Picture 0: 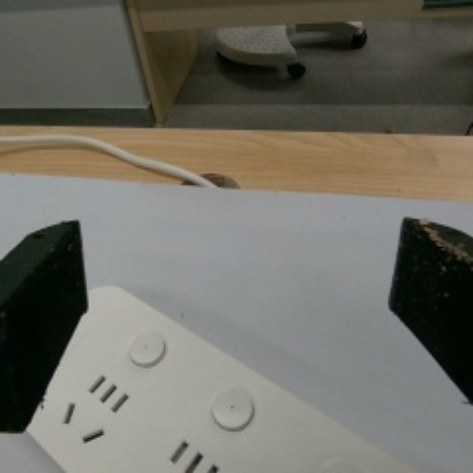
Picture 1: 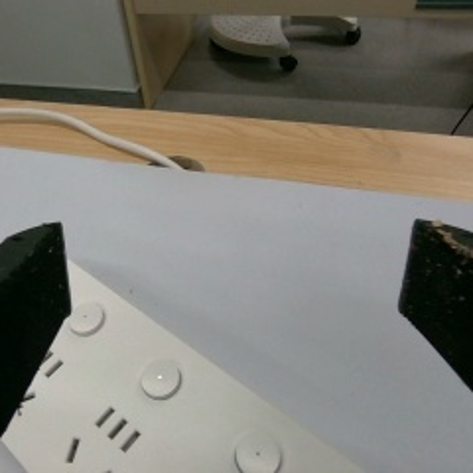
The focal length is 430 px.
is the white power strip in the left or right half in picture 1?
left

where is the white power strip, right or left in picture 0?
left

